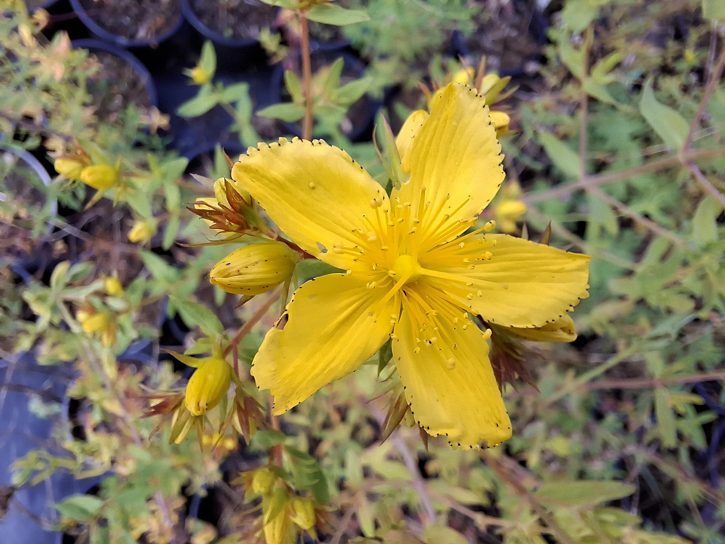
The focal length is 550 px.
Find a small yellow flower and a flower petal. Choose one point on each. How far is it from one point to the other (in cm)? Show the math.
Small yellow flower: at (406, 268), depth ≈ 4.4 cm
Flower petal: at (509, 278), depth ≈ 4.5 cm
Difference in the image plane ≈ 0.8 cm
Depth difference = 4.5 - 4.4 = 0.1 cm
Straight-line distance = √(difference in the image plane² + depth difference²) = √(0.8² + 0.1²) = 0.8 cm
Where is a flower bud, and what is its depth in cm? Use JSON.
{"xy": [254, 268], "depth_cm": 4.0}
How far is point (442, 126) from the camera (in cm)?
4.3
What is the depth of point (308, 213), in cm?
4.2
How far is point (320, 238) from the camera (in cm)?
4.2
